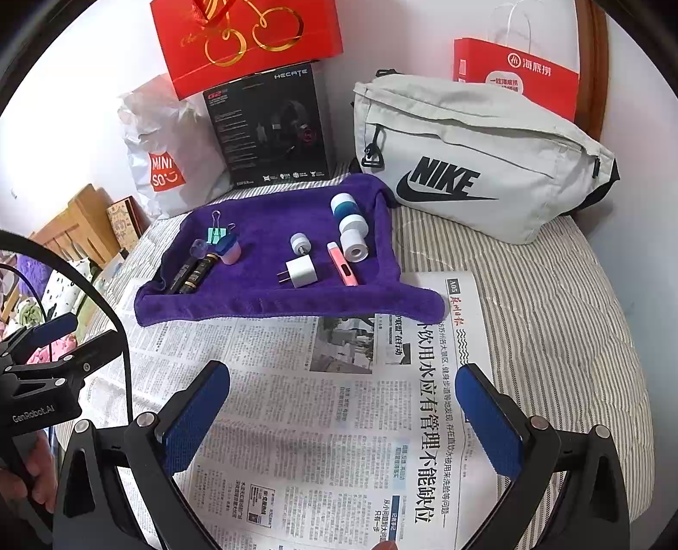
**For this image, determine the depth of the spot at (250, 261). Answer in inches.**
About 13.9 in

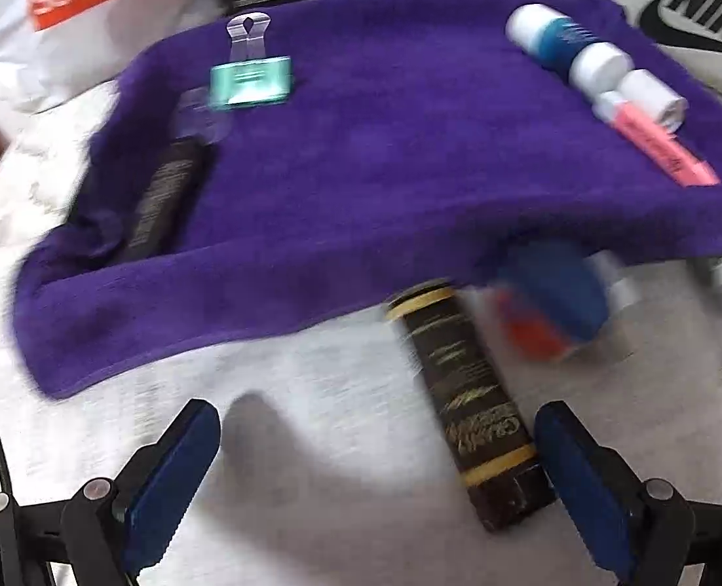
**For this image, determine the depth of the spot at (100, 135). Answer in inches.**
About 6.0 in

